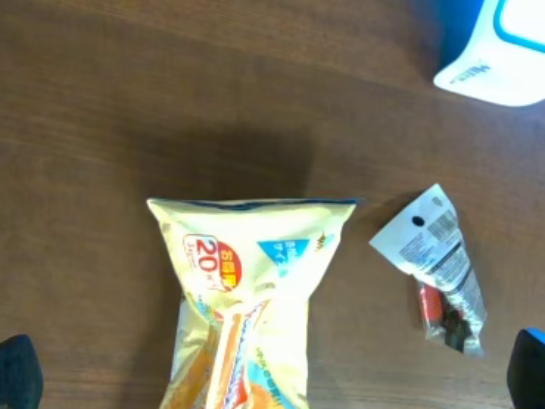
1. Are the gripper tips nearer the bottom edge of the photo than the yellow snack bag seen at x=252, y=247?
Yes.
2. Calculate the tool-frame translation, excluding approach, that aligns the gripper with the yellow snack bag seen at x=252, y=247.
1.5 cm left, 8.4 cm down.
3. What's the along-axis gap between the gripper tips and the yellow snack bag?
17.1 cm.
